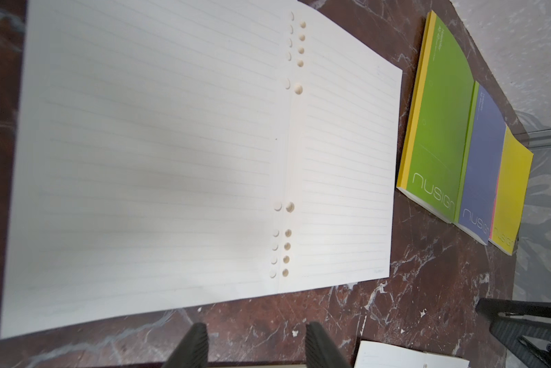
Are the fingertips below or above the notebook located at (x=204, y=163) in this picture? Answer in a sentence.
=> The fingertips appear below the notebook located at (x=204, y=163) in the picture.
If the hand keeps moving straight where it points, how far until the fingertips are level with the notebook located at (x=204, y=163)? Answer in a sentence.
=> The forward distance from the fingertips along the tool axis to the notebook located at (x=204, y=163) is 77 mm.
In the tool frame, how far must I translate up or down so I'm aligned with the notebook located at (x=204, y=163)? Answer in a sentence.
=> The TCP, moving up or down in the gripper's own frame to center on the notebook located at (x=204, y=163), needs to go 44 mm up.
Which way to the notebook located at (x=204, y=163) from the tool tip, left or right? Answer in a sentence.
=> To center on the notebook located at (x=204, y=163), the arm must translate left.
